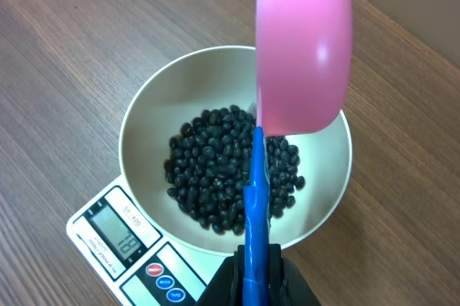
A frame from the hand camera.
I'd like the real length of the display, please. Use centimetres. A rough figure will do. 5 cm
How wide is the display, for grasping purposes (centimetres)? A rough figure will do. 2 cm
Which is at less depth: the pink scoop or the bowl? the pink scoop
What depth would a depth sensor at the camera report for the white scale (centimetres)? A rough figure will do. 25 cm
